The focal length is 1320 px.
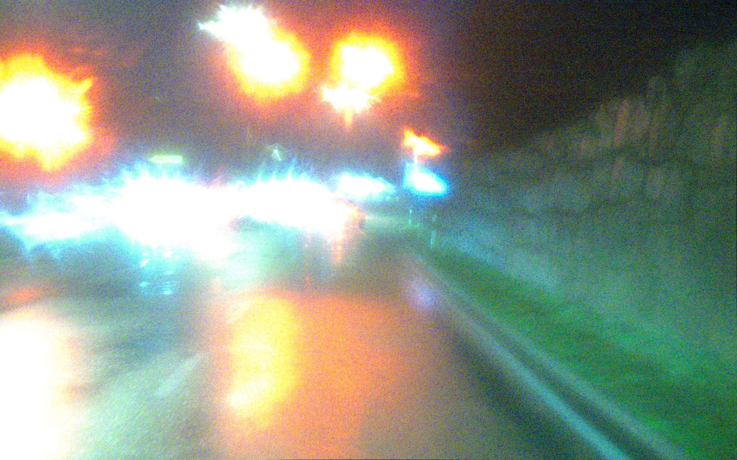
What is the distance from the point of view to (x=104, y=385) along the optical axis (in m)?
10.6

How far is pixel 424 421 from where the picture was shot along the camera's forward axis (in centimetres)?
902

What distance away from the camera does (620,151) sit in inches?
630

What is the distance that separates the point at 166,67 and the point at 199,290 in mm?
9460

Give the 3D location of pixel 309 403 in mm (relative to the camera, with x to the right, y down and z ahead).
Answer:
(-426, 1323, 9854)

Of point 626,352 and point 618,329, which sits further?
point 618,329

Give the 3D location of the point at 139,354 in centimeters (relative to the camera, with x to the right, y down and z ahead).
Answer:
(-215, 122, 1250)

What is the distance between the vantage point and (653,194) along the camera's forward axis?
14.2m

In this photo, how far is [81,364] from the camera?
12028 mm

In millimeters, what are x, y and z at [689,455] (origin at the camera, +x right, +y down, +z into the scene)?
(1893, 1341, 7698)

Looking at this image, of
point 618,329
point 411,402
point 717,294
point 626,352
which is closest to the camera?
point 411,402

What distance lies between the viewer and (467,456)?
26.2 ft

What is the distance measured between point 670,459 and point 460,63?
39079mm

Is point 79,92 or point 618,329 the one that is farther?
point 79,92

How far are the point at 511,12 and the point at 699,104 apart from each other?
79.1 ft

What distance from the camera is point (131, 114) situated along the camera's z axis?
182 ft

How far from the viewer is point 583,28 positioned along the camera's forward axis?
111 ft

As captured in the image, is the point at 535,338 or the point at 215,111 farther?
the point at 215,111

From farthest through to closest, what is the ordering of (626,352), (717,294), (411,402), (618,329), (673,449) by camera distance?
(618,329) > (626,352) > (717,294) > (411,402) > (673,449)

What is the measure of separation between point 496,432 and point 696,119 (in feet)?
17.0

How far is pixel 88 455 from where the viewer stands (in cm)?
759

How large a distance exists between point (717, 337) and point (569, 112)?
35.6m

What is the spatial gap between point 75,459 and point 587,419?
3.61 metres
